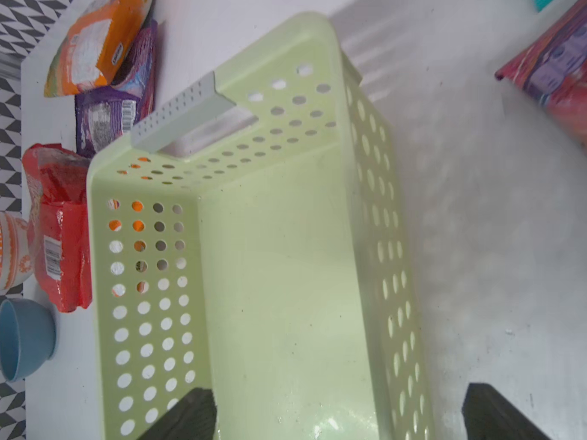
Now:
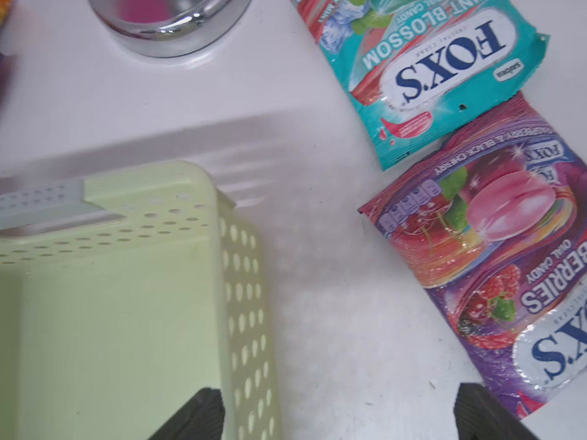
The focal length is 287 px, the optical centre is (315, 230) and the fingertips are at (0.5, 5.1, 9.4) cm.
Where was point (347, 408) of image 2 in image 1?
[507, 339]
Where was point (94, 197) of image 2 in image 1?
[224, 86]
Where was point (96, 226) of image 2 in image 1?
[235, 134]
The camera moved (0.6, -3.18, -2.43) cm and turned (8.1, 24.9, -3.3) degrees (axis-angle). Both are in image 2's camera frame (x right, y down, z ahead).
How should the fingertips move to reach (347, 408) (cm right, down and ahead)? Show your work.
Match in image 1: (507, 339)
Lens distortion: small, but non-square pixels can throw off triangulation
Depth by eye ≈ 18.3 cm
Right of the camera ≈ 2.0 cm
Down from the camera ≈ 10.6 cm
From the fingertips = (right, down, depth) - fingertips = (2.0, 10.6, 18.3) - (0.5, 5.1, 9.4) = (1.5, 5.5, 8.9) cm
Is that point where the fingertips would close? no
